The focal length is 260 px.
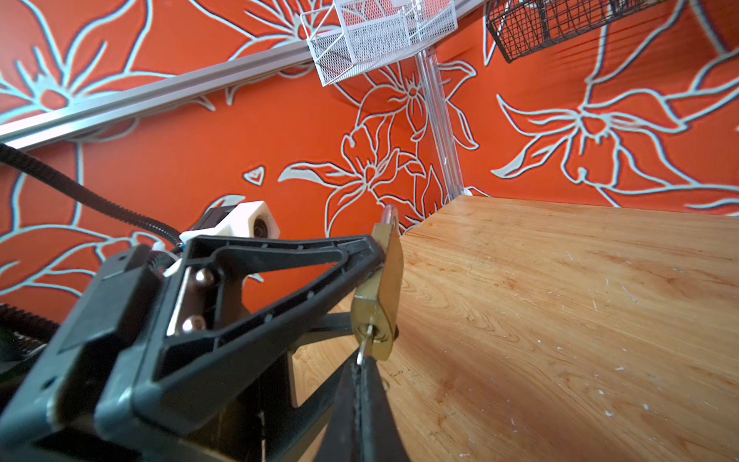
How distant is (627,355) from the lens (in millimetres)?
250

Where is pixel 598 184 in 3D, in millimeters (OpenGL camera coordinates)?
(435, 65, -473)

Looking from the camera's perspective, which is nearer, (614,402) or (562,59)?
(614,402)

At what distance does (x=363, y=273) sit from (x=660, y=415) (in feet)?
0.950

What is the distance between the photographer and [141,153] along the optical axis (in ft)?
1.404

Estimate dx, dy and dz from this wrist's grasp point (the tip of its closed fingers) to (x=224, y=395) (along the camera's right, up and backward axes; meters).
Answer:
(-0.039, 0.003, 0.019)

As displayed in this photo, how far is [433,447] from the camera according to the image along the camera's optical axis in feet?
0.799

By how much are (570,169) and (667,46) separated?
0.647 feet

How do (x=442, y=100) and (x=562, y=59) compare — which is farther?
(x=442, y=100)

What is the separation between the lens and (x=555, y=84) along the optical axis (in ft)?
1.522

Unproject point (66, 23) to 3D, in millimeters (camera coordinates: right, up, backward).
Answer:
(-421, 267, -370)

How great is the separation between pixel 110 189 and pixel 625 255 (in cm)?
76.9

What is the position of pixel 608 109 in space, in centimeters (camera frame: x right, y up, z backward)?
(40.3, 17.2, -42.0)

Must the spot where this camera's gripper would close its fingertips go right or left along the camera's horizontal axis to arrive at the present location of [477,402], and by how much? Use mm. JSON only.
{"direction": "right", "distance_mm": 120}

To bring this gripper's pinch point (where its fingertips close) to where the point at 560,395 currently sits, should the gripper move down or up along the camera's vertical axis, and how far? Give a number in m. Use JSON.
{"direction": "down", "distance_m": 0.100}

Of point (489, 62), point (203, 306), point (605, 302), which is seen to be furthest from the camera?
point (489, 62)

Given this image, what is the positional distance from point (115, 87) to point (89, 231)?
21.7cm

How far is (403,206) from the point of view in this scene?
27.53 inches

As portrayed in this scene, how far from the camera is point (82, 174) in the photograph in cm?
39.9

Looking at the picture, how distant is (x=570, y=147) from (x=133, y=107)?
74.7cm

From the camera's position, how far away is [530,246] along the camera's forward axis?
43.4 cm

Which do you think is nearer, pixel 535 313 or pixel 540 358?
pixel 540 358

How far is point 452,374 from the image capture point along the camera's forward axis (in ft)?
0.970

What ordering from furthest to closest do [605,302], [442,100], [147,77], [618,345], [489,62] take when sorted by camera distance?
[442,100] → [489,62] → [147,77] → [605,302] → [618,345]

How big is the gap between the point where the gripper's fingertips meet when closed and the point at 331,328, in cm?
5.3

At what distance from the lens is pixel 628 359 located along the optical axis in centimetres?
24.7

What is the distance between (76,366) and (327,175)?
0.536 m
